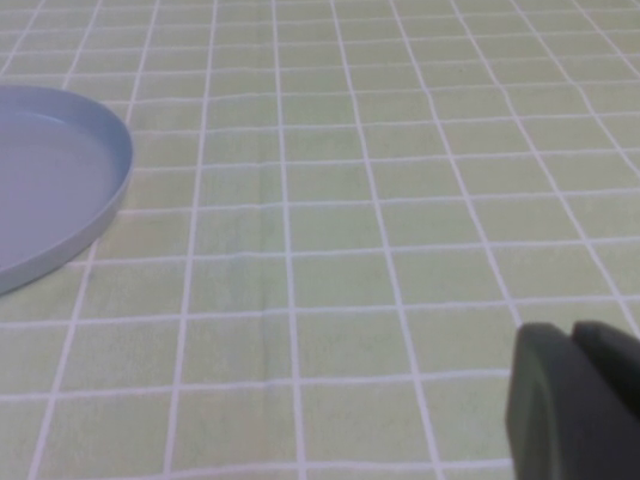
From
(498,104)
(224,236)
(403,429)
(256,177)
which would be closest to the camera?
(403,429)

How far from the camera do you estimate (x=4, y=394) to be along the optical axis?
0.875ft

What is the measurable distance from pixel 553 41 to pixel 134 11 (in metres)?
0.301

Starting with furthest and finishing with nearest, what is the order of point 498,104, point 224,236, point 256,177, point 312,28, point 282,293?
point 312,28, point 498,104, point 256,177, point 224,236, point 282,293

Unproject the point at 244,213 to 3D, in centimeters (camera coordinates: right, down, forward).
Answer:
(-3.7, -1.3, 35.4)

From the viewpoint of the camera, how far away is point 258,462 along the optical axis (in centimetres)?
25.1

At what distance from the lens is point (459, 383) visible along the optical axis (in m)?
0.282

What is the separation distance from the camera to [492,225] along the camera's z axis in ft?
1.169

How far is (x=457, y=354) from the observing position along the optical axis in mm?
293

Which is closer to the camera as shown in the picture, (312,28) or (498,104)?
(498,104)

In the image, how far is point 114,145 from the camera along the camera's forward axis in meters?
0.383

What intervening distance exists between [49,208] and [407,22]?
30.4 cm

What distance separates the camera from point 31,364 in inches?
10.94

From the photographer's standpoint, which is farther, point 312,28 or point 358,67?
point 312,28

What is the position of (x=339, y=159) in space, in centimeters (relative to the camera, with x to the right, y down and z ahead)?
(1.0, -4.4, 39.4)

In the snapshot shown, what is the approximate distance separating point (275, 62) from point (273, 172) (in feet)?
0.411

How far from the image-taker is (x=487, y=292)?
32.0 cm

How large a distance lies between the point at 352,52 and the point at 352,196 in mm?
164

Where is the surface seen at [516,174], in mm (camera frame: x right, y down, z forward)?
(104, -35, 391)

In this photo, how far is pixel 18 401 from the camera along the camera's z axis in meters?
0.265

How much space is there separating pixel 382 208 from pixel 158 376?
0.145 meters

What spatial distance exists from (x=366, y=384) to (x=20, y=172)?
21.7cm

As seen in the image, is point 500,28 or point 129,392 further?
point 500,28
